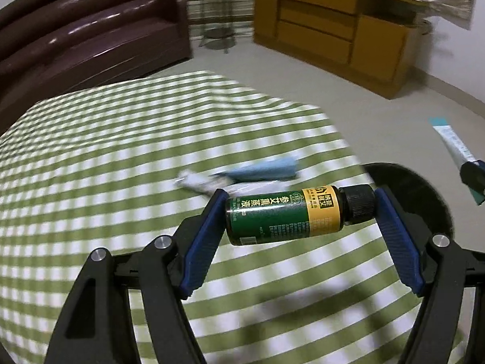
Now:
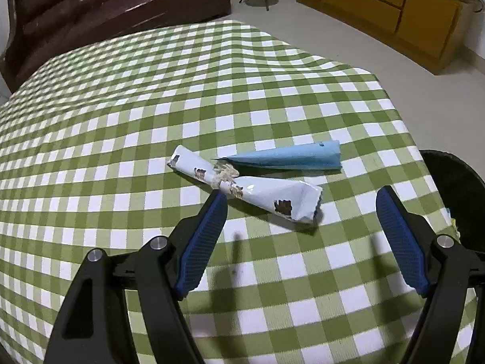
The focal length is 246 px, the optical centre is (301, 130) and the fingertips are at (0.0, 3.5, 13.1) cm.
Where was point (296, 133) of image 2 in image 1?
[266, 155]
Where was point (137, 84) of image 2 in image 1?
[134, 126]
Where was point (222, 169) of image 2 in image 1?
[221, 180]
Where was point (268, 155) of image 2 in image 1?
[249, 170]
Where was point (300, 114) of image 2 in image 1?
[267, 142]
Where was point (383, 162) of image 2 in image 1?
[327, 168]
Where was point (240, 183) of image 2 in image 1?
[234, 188]
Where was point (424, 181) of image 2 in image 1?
[360, 178]
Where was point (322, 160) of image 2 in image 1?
[285, 170]
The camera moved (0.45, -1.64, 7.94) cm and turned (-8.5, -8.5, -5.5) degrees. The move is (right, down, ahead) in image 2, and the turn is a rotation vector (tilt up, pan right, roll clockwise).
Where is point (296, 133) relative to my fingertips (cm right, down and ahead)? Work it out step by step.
Match in image 1: (266, 155)
Lens distortion: small
With the camera's turn undone = (266, 155) rotated by (8.5, 8.5, 5.5) degrees = (302, 117)
Shift in y = 117 - 133 = -16 px
Pixels from centre = 117 - 130 = -13 px
Depth = (focal length * move down - pixels from centre * move ahead) / shift = (246 * (-1.64) - (-13) * 7.94) / (-16) = (-403.44 - (-103.22)) / (-16) = -300.22 / (-16) = 18.8 cm
Right of the camera = (x - centre x) * depth / focal length = (296 - 301) * 18.8 / 246 = -0.4 cm
Down from the camera = (y - centre y) * depth / focal length = (133 - 130) * 18.8 / 246 = 0.2 cm
From the fingertips = (right, down, depth) - fingertips = (-0.4, 0.2, 18.8) - (0.0, 3.5, 13.1) = (-0.4, -3.3, 5.7) cm
Would the fingertips close on that exact spot? no
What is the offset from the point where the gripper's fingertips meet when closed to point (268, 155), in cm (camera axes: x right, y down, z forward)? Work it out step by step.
Match in image 1: (249, 170)
Lens distortion: small
With the camera's turn undone = (249, 170) rotated by (8.5, 8.5, 5.5) degrees = (285, 129)
Shift in y = 129 - 155 = -26 px
Pixels from centre = 129 - 130 = -1 px
Depth = (focal length * move down - pixels from centre * move ahead) / shift = (246 * (-1.64) - (-1) * 7.94) / (-26) = (-403.44 - (-7.94)) / (-26) = -395.5 / (-26) = 15.2 cm
Right of the camera = (x - centre x) * depth / focal length = (268 - 301) * 15.2 / 246 = -2.0 cm
Down from the camera = (y - centre y) * depth / focal length = (155 - 130) * 15.2 / 246 = 1.5 cm
From the fingertips = (right, down, depth) - fingertips = (-2.0, 1.5, 15.2) - (0.0, 3.5, 13.1) = (-2.0, -2.0, 2.1) cm
Would the fingertips close on that exact spot? no
